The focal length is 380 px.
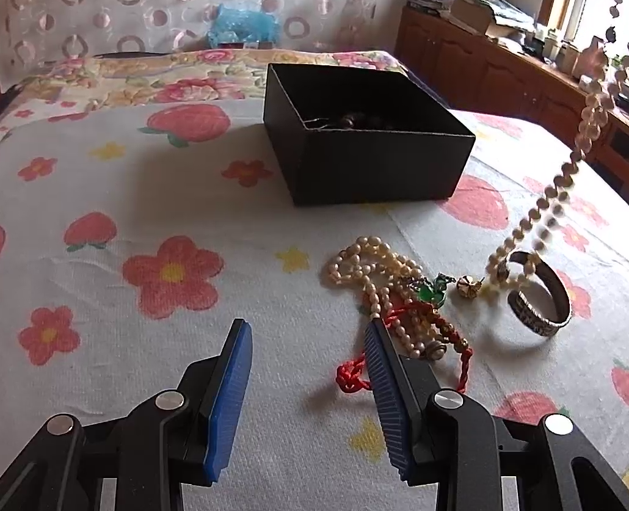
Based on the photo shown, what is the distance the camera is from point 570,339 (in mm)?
194

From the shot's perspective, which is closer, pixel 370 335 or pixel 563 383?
pixel 370 335

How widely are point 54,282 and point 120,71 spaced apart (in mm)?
1210

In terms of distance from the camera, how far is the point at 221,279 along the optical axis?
0.630 feet

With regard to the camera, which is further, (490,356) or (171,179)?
(171,179)

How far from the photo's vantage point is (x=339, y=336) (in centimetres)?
17.8

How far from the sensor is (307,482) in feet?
0.419

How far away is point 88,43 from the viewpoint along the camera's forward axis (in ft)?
4.944

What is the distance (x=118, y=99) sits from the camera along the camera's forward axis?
3.016ft

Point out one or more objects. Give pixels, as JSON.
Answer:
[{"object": "bangle", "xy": [540, 293]}]

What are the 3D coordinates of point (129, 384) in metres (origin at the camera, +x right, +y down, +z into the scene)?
(-0.080, 0.057, 0.143)

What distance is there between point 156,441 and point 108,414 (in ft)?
0.303

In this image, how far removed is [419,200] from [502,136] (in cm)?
21.9

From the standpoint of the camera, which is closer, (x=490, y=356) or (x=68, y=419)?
(x=68, y=419)

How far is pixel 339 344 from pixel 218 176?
14.8cm

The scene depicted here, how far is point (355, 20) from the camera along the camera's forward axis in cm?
187.7

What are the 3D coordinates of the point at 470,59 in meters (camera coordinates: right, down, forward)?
(0.774, -0.953, 1.552)

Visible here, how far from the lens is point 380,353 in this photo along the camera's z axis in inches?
3.95
